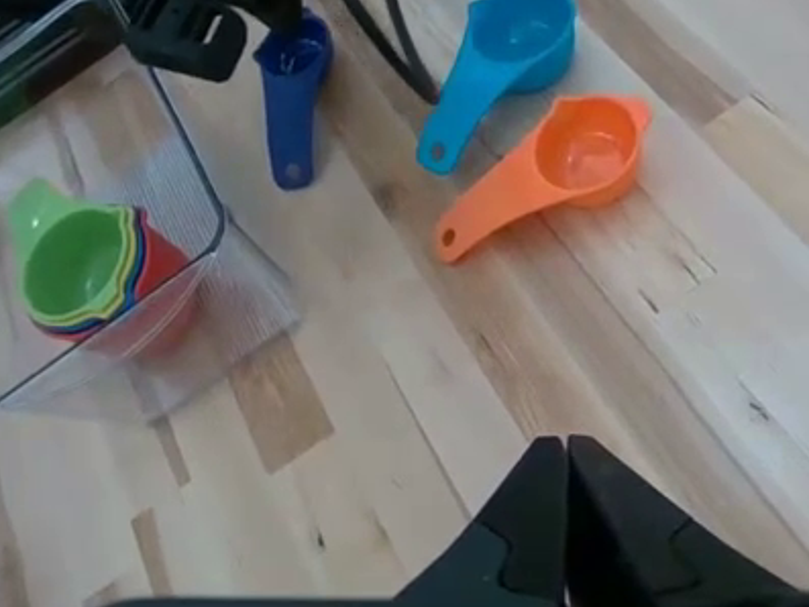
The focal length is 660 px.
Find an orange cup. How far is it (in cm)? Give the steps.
Pixel: (573, 163)
Endpoints: (460, 197), (646, 126)
Size in the image = √((646 − 460)² + (197 − 126)²) = 199 px
Actual size ≈ 10.9 cm
Depth = focal length × actual size ÷ size in the image = 660 × 10.9 ÷ 199 = 36.2 cm
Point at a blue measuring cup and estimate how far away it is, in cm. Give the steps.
Pixel: (292, 56)
Endpoints: (273, 178), (297, 27)
Size in the image = √((297 − 273)² + (178 − 27)²) = 153 px
Actual size ≈ 10.0 cm
Depth = focal length × actual size ÷ size in the image = 660 × 10.0 ÷ 153 = 43.1 cm
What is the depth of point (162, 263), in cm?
38.4
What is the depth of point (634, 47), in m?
0.406
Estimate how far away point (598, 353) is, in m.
0.347
